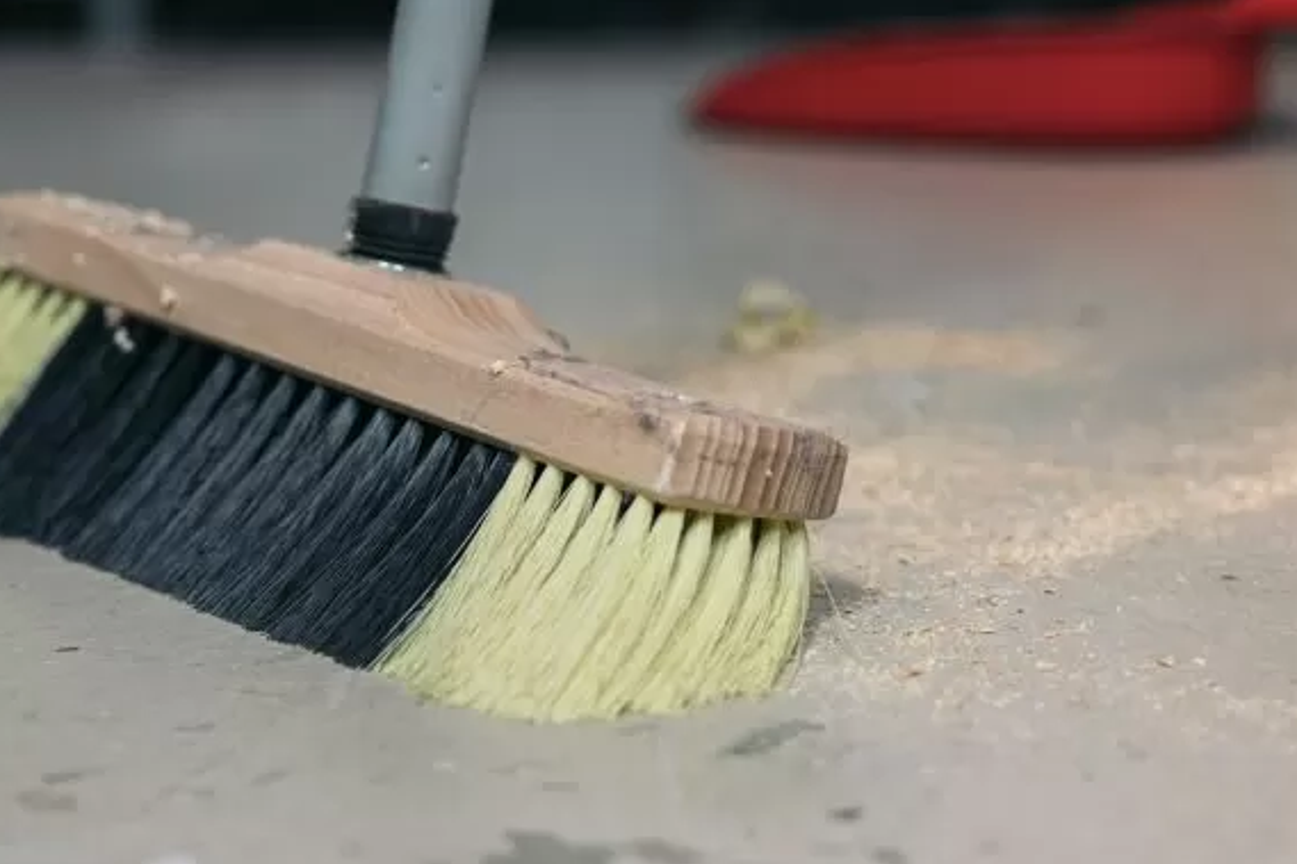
> Roughly how long would you say the yellow bristle seen at x=605, y=605 is?
A) 161 millimetres B) 99 millimetres
B
